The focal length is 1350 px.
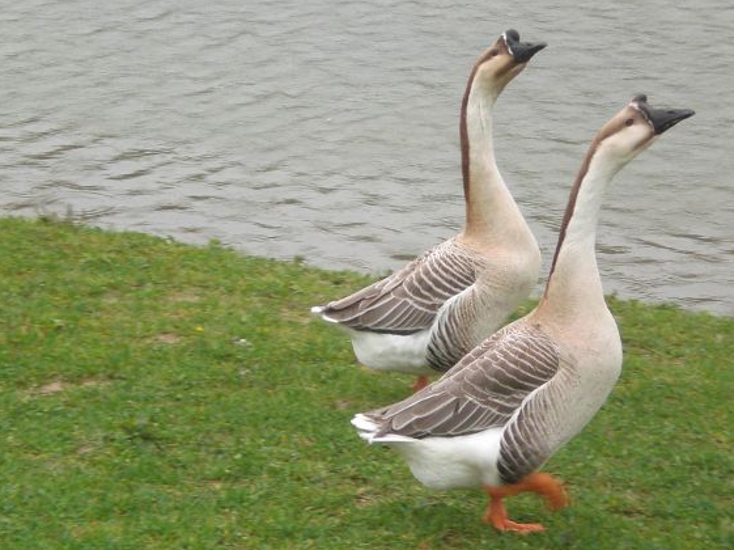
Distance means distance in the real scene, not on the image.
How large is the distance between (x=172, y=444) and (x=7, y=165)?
6.53 meters

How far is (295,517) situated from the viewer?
19.4 feet

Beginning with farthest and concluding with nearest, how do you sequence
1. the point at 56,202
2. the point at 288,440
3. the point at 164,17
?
the point at 164,17
the point at 56,202
the point at 288,440

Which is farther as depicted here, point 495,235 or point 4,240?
point 4,240

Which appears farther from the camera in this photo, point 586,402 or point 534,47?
point 534,47

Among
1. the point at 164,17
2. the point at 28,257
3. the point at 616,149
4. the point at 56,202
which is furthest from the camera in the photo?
the point at 164,17

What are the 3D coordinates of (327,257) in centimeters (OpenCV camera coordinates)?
(-30, -14, 1045)

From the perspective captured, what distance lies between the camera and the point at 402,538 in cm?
580

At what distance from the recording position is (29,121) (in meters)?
13.5

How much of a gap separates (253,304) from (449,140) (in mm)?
5042

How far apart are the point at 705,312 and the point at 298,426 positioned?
367 centimetres

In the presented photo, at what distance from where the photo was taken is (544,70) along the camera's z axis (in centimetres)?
1472

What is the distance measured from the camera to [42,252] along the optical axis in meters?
9.09

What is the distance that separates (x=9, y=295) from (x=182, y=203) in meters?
3.45

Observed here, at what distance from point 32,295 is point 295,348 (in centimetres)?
175

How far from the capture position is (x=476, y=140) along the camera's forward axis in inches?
273

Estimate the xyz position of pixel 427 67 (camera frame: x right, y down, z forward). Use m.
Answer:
(0.65, -2.24, 14.65)

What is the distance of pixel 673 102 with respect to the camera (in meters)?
13.6

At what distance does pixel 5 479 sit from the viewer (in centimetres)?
605

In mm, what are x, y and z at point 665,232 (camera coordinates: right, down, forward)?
(2510, -358, 11346)

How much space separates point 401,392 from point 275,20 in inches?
361

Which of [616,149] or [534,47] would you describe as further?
[534,47]

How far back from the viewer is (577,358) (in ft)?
18.6
